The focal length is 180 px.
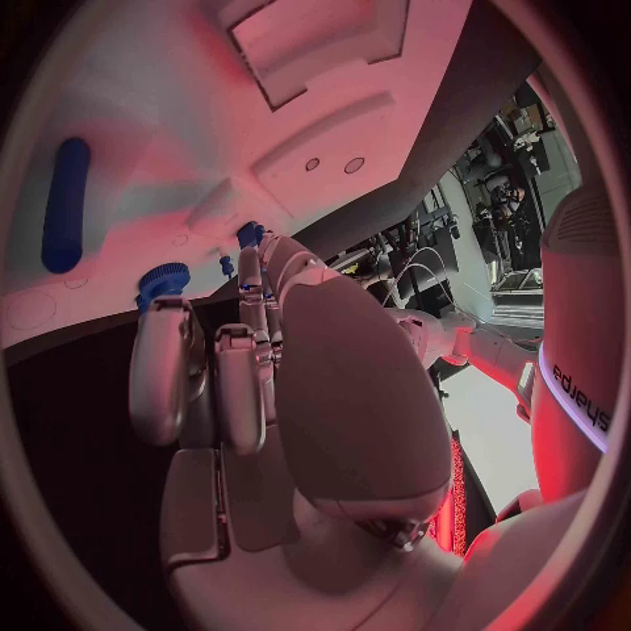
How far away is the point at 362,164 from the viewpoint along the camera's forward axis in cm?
15.0

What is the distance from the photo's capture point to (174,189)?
8.4cm

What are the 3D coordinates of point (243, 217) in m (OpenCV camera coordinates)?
(-0.063, -0.074, 0.151)

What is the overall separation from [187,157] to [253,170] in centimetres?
4.9

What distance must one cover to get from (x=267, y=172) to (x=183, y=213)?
6.9cm

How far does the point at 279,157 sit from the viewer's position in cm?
10.4

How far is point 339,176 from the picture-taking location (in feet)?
0.517

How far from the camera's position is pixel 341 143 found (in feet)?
0.365

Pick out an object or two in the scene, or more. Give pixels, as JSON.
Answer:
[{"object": "long blue cylinder", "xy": [63, 204]}]

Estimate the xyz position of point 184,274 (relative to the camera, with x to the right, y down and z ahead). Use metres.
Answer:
(-0.144, -0.038, 0.172)

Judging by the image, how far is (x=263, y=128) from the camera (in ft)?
0.267

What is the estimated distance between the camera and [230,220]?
5.64 inches

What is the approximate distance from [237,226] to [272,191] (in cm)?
4.8

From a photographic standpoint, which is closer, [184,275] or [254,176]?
[254,176]

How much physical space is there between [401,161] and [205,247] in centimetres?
24.9

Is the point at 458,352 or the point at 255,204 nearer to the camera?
the point at 255,204

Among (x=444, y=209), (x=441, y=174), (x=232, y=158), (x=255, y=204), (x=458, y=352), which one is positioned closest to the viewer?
(x=232, y=158)

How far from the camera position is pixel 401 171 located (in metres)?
0.213
